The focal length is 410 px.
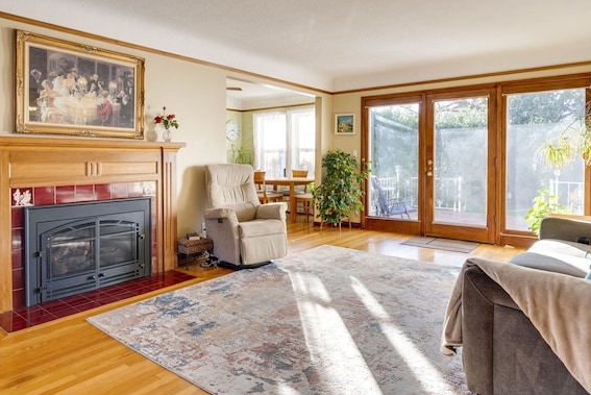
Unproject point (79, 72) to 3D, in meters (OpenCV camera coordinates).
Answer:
(-1.86, -1.08, 3.52)

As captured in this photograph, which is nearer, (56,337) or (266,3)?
(56,337)

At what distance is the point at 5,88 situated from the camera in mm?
3112

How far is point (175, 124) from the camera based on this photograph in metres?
4.25

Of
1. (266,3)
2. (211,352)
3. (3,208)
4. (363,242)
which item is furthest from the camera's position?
(363,242)

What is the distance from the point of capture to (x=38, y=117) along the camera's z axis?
3275 mm

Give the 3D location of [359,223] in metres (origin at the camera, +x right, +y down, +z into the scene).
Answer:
(1.06, 0.44, 6.88)

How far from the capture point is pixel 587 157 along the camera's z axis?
4.54 metres

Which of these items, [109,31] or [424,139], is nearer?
[109,31]

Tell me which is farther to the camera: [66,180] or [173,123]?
[173,123]

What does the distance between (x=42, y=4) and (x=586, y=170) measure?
19.0ft

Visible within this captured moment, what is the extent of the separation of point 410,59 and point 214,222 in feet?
11.3

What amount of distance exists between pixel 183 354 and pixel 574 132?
195 inches

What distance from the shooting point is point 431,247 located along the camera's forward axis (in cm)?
538

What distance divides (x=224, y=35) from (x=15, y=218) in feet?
8.93

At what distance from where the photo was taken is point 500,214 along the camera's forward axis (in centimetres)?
550

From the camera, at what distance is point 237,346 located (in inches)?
95.9

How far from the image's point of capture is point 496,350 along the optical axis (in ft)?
5.78

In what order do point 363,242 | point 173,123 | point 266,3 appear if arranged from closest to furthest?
point 266,3, point 173,123, point 363,242

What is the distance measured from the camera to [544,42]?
15.7 ft

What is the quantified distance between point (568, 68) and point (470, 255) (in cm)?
248

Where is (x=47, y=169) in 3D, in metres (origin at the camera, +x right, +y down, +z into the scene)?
(-1.95, -0.22, 3.19)

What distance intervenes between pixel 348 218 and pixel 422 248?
5.69 feet
